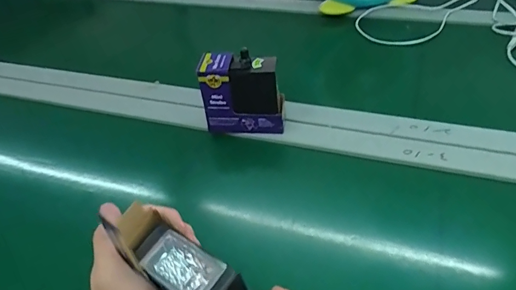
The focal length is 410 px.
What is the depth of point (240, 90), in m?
0.516
